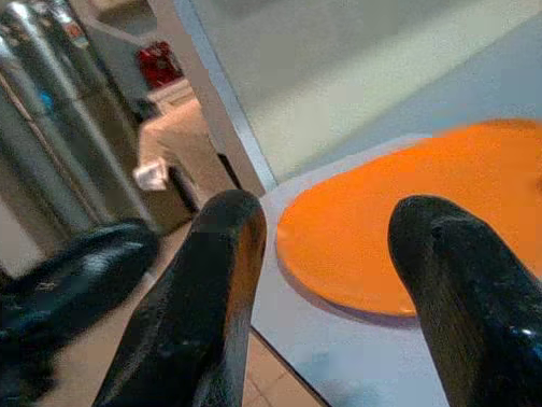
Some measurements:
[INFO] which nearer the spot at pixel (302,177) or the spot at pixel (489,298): The spot at pixel (489,298)
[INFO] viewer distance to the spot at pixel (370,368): 0.231 m
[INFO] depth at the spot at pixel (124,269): 0.191 m
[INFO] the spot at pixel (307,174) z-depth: 0.522 m
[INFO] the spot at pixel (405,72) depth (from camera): 0.603 m
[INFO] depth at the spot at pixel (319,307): 0.293 m
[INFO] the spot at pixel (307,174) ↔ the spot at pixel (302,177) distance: 0.006 m
